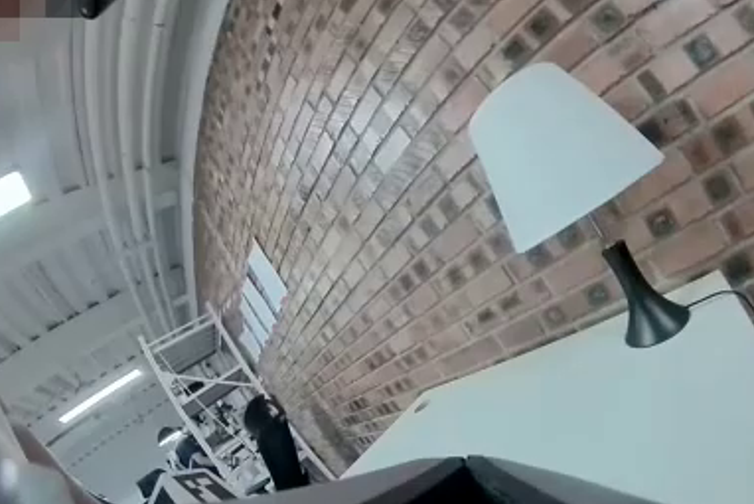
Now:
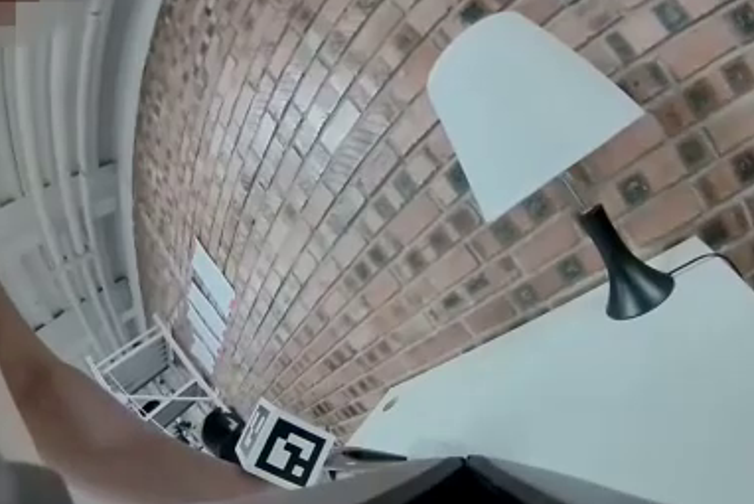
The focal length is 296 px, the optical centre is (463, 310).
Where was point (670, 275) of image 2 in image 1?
[687, 309]
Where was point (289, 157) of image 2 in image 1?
[344, 174]
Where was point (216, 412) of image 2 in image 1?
[258, 398]
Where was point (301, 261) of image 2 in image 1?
[350, 269]
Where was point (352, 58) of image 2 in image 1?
[404, 88]
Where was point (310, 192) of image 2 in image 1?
[363, 207]
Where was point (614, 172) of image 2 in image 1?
[643, 206]
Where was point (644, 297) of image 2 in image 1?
[660, 328]
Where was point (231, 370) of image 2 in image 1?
[277, 361]
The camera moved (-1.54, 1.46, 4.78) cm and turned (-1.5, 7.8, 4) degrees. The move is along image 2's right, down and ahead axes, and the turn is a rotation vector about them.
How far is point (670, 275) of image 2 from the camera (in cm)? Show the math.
Same point in image 1: (687, 309)
Lens distortion: too large to triangulate
Estimated depth: about 33.5 cm
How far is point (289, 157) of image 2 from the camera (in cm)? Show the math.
Same point in image 1: (344, 174)
Lens distortion: too large to triangulate
Estimated depth: about 59.2 cm
